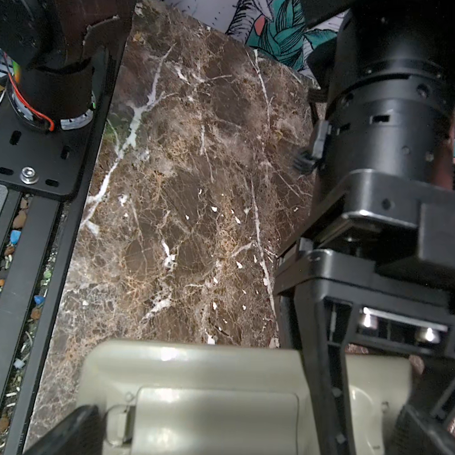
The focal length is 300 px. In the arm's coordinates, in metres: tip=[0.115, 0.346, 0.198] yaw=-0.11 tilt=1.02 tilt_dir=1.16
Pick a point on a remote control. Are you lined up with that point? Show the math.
Remote control: pixel (192, 368)
Where the gripper would land, going straight down: (231, 423)
Offset right in the image ≈ -0.014 m
Offset up in the image ≈ 0.016 m
Image right, in the arm's axes = (cos(yaw), sin(yaw)) = (cos(-0.11), sin(-0.11)) = (0.994, -0.110)
Image up, in the arm's axes = (-sin(yaw), cos(yaw)) = (0.110, 0.994)
Move = offset right × image right + offset up × image up = -0.014 × (0.994, -0.110) + 0.016 × (0.110, 0.994) = (-0.012, 0.017) m
Goal = tip + move = (0.115, 0.346) + (-0.012, 0.017) = (0.103, 0.363) m
Length of the move = √((-0.012)² + 0.017²) = 0.021 m
Lined up (within 0.02 m)? 0.021 ≥ 0.02, so no
